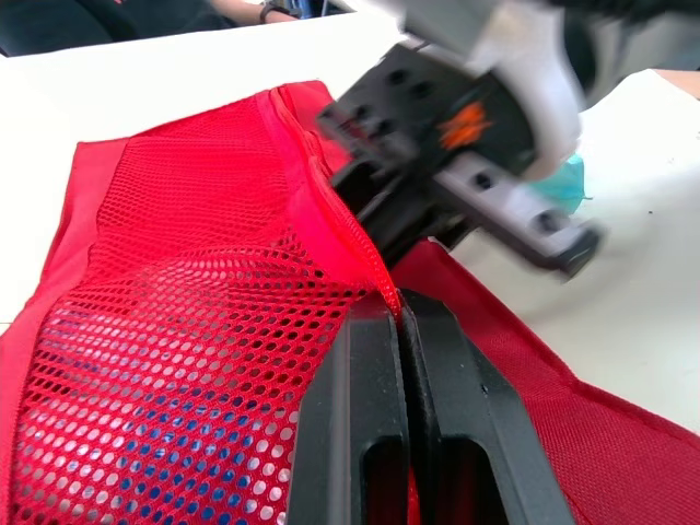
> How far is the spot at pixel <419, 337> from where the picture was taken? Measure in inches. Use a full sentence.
Seen from the camera, the spot at pixel <419, 337> lies at a depth of 2.8 inches.
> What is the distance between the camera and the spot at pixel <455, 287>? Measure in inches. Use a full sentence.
From the viewpoint of this photo, the spot at pixel <455, 287> is 6.1 inches away.
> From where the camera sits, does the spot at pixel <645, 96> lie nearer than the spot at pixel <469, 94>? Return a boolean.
false
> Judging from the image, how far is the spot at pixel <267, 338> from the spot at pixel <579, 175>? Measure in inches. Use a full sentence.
The actual distance between the spot at pixel <267, 338> and the spot at pixel <579, 175> is close to 5.9 inches.
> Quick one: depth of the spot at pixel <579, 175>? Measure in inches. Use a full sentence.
The distance between the camera and the spot at pixel <579, 175> comes out to 7.2 inches.
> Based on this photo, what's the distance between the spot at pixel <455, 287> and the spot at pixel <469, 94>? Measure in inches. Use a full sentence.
Taking depth into account, the spot at pixel <455, 287> and the spot at pixel <469, 94> are 2.7 inches apart.
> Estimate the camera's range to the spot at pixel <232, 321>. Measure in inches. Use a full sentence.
Measured from the camera, the spot at pixel <232, 321> is 5.0 inches away.
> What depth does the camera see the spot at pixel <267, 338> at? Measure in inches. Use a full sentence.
The depth of the spot at pixel <267, 338> is 4.6 inches.
